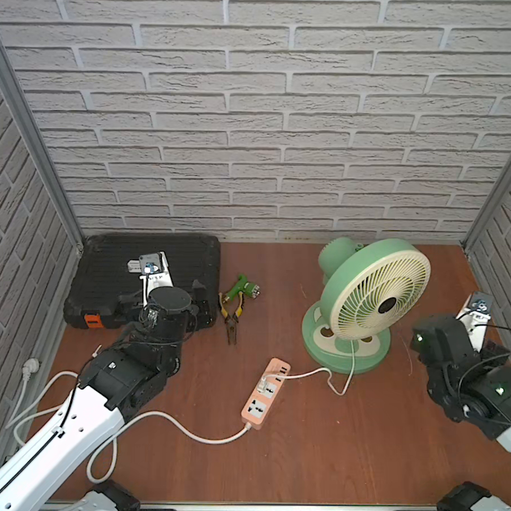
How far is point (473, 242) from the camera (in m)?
1.232
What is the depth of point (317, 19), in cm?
80.4
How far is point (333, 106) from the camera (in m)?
0.945
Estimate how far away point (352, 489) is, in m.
0.807
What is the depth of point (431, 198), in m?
1.146
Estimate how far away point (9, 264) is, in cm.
91.3
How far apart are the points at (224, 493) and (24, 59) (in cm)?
98.7
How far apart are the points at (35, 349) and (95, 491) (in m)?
0.522
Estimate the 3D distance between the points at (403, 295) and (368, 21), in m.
0.544
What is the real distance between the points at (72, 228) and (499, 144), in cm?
116.9
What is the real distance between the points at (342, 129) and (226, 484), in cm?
83.5
